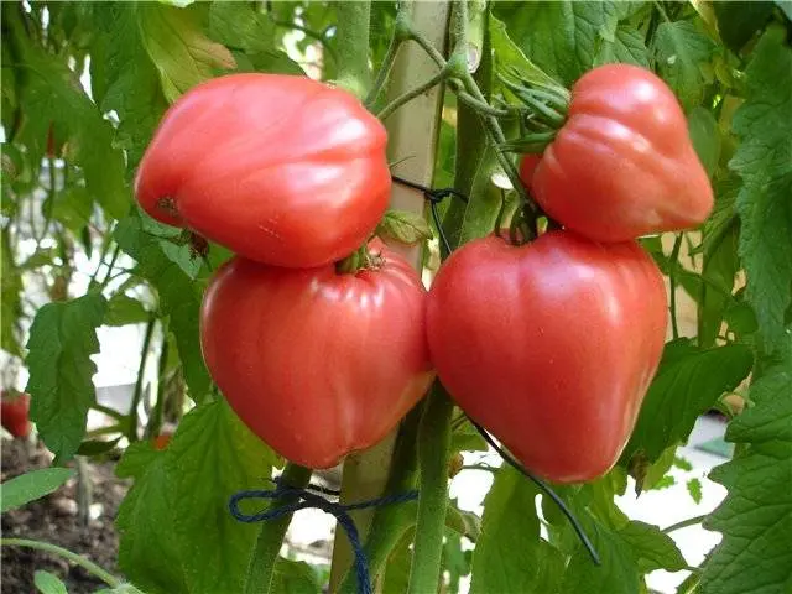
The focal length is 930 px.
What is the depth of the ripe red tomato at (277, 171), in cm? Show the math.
Edge pixels: (136, 174), (390, 174)
Real size ≈ 9.3 cm
Size in pixels = 390 − 136 = 254 px
Depth = focal length × real size ÷ size in pixels = 930 × 9.3 ÷ 254 = 34.1 cm
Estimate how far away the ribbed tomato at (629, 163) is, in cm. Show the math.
Edge pixels: (520, 172), (706, 172)
Real size ≈ 7.1 cm
Size in pixels = 706 − 520 = 186 px
Depth = focal length × real size ÷ size in pixels = 930 × 7.1 ÷ 186 = 35.5 cm
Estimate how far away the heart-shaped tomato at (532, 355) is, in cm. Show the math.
Edge pixels: (553, 231), (554, 482)
Real size ≈ 9.7 cm
Size in pixels = √((554 − 553)² + (482 − 231)²) = 251 px
Depth = focal length × real size ÷ size in pixels = 930 × 9.7 ÷ 251 = 35.9 cm
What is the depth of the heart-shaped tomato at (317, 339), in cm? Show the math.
Edge pixels: (201, 349), (428, 349)
Real size ≈ 9.1 cm
Size in pixels = 428 − 201 = 227 px
Depth = focal length × real size ÷ size in pixels = 930 × 9.1 ÷ 227 = 37.3 cm
